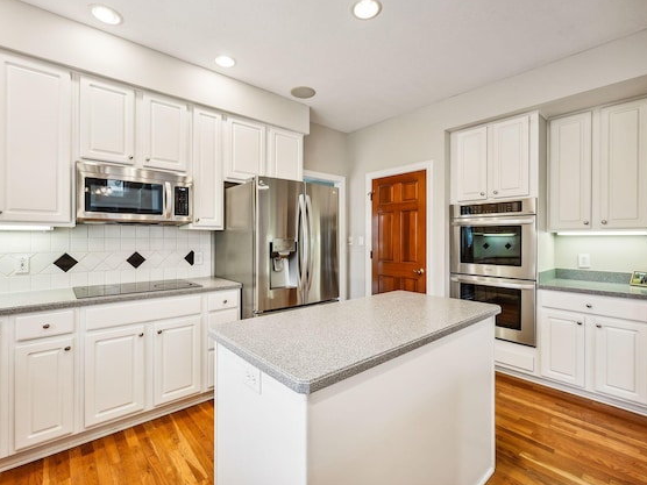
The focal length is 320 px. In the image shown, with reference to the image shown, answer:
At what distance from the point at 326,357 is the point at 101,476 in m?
1.67

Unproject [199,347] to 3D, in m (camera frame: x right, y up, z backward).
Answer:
(-0.94, -0.79, -2.42)

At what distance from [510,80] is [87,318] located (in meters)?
3.75

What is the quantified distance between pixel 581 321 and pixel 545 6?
2.26 m

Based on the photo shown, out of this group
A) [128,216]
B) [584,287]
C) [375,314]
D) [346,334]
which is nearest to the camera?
[346,334]

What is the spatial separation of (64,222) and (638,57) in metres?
4.03

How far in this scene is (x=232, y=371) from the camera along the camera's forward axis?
1.23 m

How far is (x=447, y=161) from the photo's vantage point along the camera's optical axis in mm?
3414

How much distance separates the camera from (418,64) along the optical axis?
268 cm

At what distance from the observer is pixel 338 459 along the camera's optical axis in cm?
98

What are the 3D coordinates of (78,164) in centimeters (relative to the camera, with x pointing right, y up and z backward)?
(-161, 51, -206)

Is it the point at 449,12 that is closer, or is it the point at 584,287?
the point at 449,12

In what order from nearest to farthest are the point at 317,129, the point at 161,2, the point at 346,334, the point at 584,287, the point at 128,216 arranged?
the point at 346,334 < the point at 161,2 < the point at 128,216 < the point at 584,287 < the point at 317,129

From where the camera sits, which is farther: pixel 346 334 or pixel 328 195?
pixel 328 195

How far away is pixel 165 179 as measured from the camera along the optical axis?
2430 millimetres

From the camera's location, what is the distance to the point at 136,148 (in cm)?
233

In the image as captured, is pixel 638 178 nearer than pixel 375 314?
No

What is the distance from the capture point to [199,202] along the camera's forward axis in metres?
2.66

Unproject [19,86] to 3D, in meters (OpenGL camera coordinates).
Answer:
(-1.85, 0.95, -1.88)

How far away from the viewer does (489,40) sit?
2.36m

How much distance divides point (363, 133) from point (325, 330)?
3.37 m

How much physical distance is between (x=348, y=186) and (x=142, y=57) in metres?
2.70

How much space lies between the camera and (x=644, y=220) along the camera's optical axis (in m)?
2.61
